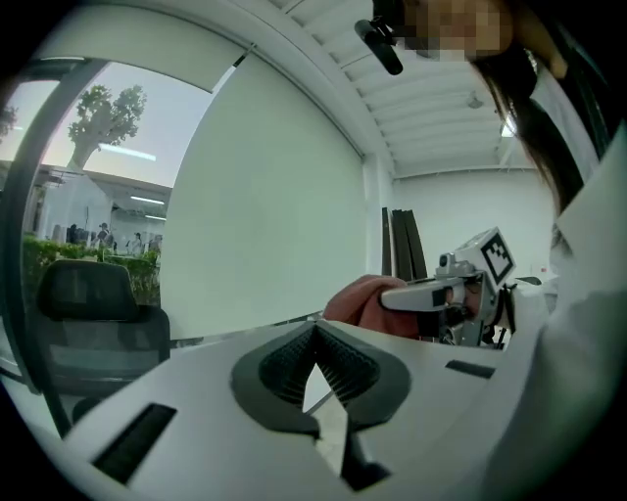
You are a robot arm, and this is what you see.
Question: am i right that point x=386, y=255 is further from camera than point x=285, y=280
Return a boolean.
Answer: True

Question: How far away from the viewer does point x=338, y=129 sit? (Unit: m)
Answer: Estimated at 1.3 m.

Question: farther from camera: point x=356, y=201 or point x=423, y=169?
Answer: Looks like point x=423, y=169.

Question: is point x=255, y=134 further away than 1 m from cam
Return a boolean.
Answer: False

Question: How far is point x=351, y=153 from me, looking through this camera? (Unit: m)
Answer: Around 1.5 m.

